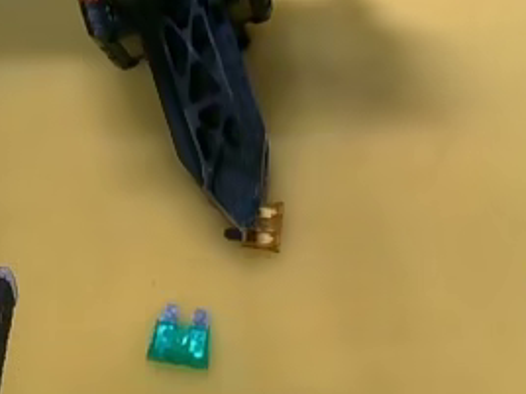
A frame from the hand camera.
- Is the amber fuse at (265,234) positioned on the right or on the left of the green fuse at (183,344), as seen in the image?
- Right.
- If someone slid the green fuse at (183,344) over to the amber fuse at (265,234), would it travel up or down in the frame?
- Up.
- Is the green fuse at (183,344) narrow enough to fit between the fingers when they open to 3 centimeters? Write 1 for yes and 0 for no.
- 1
